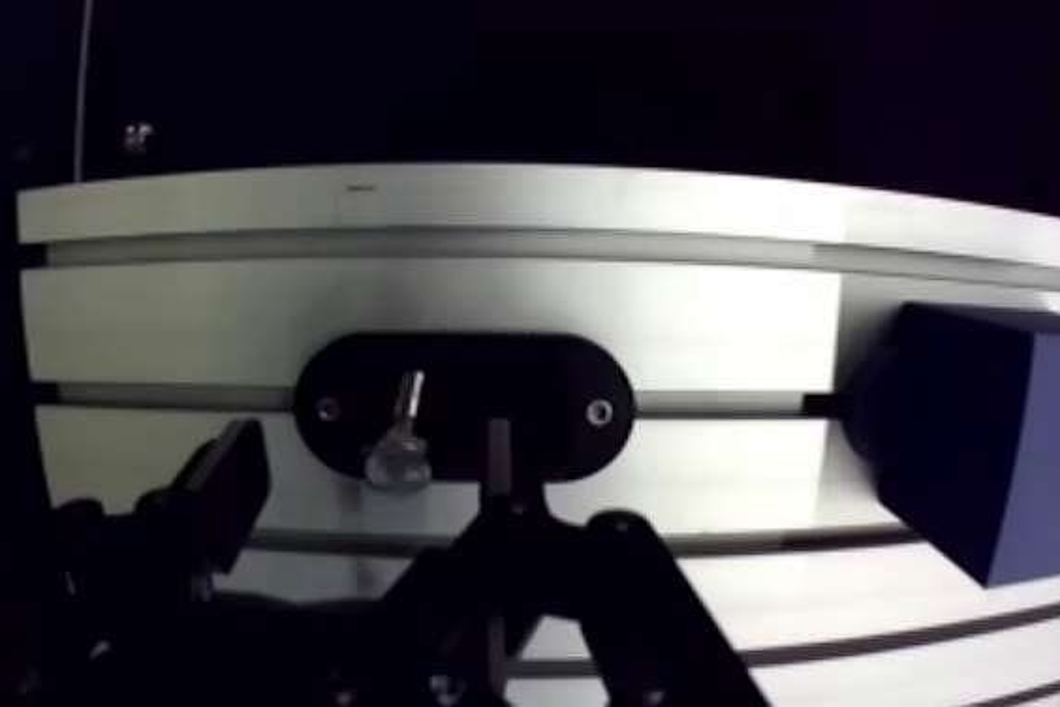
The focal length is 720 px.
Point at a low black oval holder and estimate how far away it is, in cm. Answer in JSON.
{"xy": [544, 382], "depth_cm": 21.2}
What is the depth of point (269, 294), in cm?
21.8
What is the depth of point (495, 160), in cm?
21.2
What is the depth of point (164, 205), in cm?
21.2
